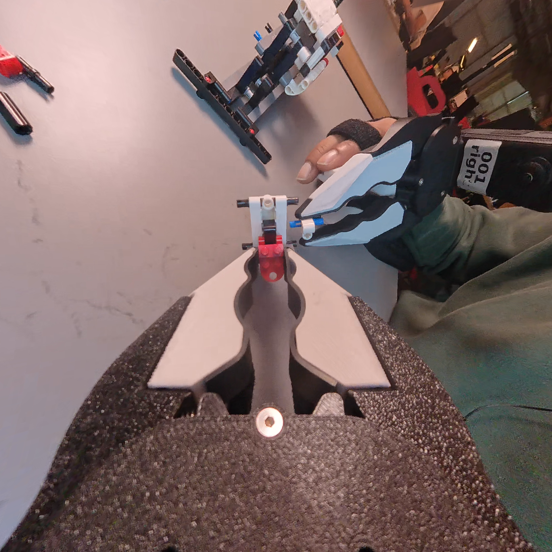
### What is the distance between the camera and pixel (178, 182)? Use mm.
159 mm

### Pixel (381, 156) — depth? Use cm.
16.1 cm

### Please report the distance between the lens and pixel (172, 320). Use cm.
8.4 cm

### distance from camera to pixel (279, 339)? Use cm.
18.1 cm

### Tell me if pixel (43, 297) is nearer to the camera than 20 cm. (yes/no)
yes

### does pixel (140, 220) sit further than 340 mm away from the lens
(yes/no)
no

